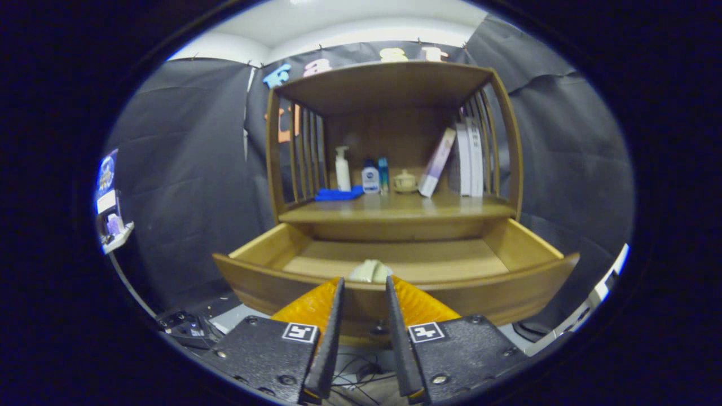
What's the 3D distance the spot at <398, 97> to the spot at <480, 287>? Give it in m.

0.605 m

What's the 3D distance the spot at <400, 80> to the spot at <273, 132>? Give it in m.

0.358 m

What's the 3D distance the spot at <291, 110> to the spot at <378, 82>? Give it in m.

0.269 m

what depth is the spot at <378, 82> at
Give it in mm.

370 mm

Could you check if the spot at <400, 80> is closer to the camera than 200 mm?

Nope

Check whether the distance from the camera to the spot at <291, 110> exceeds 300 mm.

Yep

